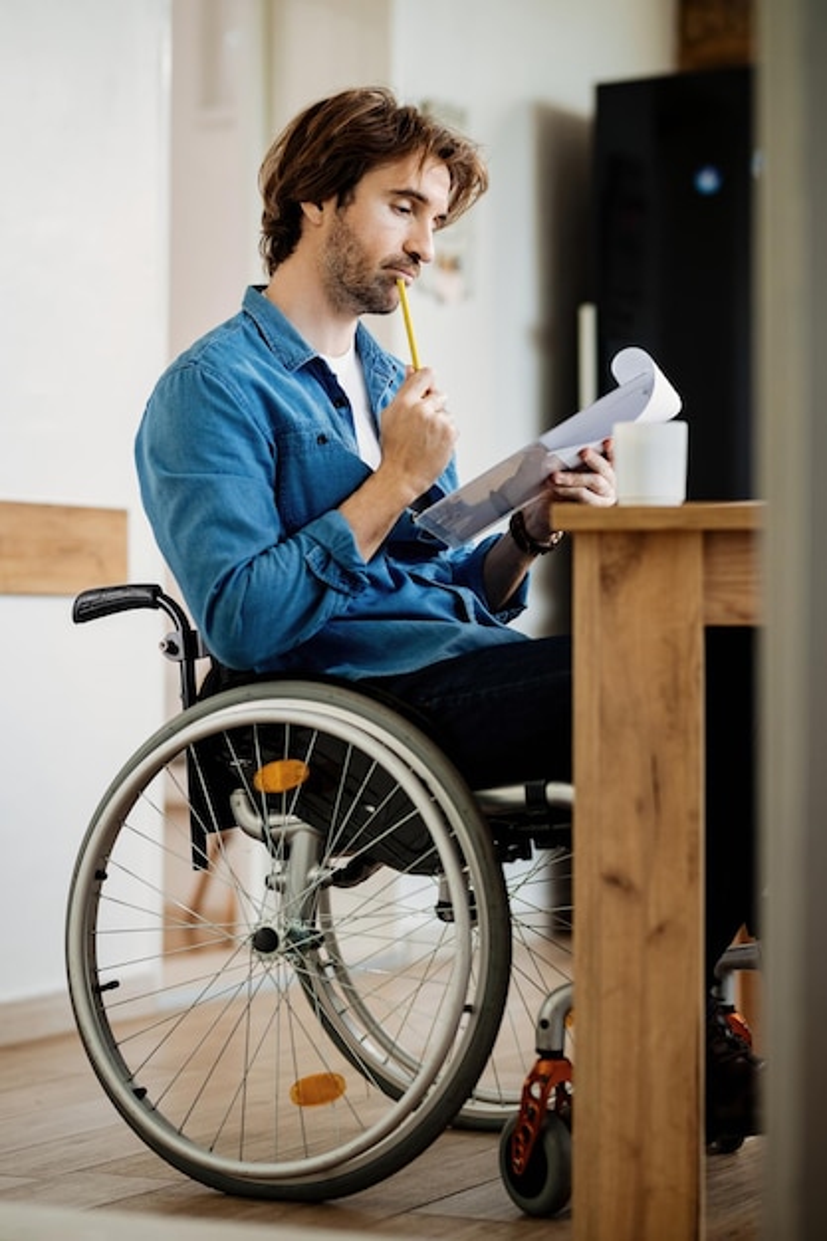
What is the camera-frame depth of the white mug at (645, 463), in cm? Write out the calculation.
Opposite edges: (650, 423), (650, 507)
Actual size across the view ~ 9.8 cm
Size in the image = 507 - 423 = 84 px
Focal length ~ 3400 px
Distance from the camera = focal length * actual size / size in the image = 3400 * 9.8 / 84 = 396.7 cm
